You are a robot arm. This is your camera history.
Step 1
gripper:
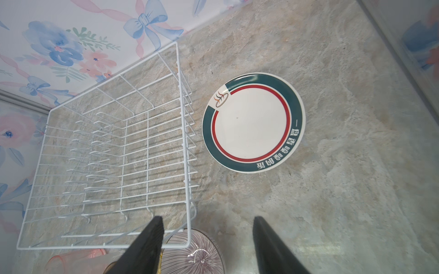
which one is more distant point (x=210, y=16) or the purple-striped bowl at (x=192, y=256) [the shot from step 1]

Point (x=210, y=16).

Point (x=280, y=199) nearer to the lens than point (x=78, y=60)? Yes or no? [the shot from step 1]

yes

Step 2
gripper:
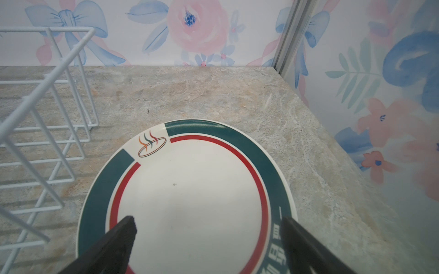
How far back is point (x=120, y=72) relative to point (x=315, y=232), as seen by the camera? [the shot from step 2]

Roughly 15.3 centimetres farther from the camera.

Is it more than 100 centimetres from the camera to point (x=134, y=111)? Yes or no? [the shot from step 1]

no

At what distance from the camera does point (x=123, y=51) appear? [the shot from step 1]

51.2 centimetres, roughly.

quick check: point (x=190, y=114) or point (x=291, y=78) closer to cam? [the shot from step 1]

Point (x=291, y=78) is nearer.

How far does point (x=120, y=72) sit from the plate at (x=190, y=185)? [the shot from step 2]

31.3 centimetres or so.

